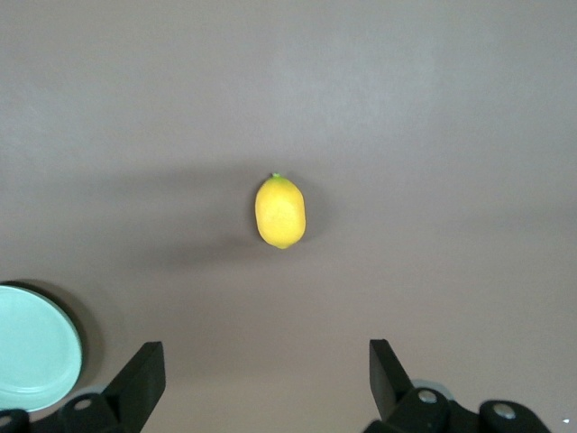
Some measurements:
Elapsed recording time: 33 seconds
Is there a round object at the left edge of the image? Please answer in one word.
Yes
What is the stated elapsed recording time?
33 seconds
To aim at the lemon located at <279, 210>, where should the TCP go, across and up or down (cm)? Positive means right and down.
[0.1, -4.0]
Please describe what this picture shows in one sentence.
The picture shows a yellow lemon on a plain greyish surface, with a pale turquoise round object partly visible at the left and black gripper parts at the bottom.
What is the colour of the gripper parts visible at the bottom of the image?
The gripper parts are black.
